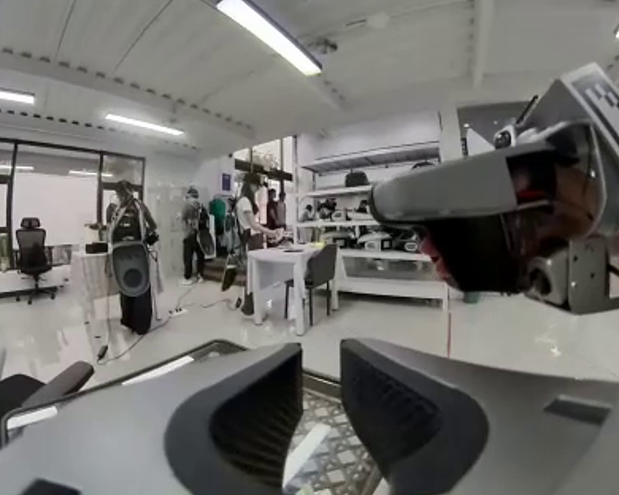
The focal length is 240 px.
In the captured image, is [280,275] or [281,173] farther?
[281,173]

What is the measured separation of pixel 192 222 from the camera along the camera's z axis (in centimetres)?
353.0

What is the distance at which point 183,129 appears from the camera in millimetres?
3044

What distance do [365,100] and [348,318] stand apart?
270.5cm

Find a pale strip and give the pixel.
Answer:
(303, 452)

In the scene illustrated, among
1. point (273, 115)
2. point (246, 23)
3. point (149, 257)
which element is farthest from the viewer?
point (273, 115)

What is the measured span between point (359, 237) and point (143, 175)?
3.584 meters

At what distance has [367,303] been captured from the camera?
108.83 inches

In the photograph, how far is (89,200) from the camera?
280.4 cm

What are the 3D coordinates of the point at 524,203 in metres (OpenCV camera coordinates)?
(0.099, -0.018, 0.088)

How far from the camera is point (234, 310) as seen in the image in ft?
8.155

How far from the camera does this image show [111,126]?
2.673m

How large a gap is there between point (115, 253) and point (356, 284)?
247.9 cm

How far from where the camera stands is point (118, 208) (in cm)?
161.0

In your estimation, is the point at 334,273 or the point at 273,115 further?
the point at 273,115

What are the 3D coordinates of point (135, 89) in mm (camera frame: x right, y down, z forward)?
(-1971, -1744, 2008)

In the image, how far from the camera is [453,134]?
235.0cm

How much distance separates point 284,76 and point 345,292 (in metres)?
2.713
